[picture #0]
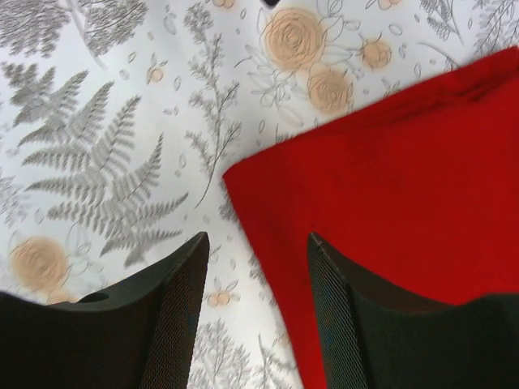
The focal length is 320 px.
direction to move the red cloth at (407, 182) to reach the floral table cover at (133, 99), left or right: left
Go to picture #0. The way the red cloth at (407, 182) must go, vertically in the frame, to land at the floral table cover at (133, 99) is up.
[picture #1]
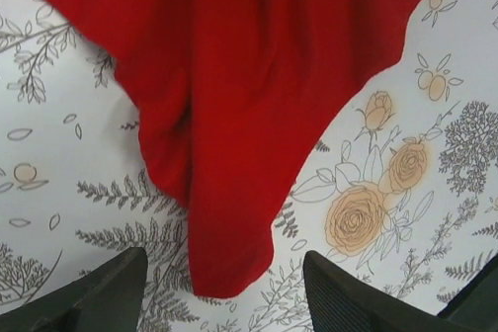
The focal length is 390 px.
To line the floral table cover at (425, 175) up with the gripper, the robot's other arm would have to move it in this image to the left.
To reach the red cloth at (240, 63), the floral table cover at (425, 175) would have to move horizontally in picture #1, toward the left.
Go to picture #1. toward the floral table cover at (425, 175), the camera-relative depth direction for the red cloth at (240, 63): farther
